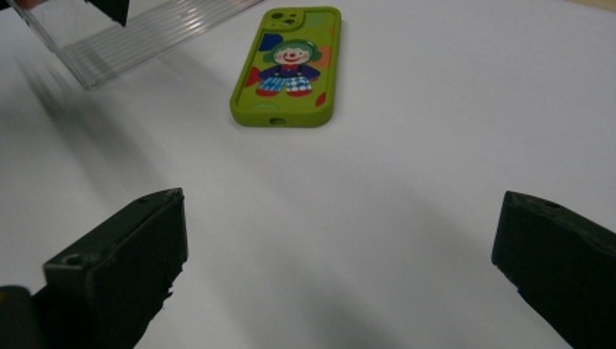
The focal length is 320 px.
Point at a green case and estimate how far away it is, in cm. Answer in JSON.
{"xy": [284, 92], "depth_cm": 23.4}
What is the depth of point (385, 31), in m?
0.289
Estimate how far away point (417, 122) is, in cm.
21.7
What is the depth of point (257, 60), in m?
0.264
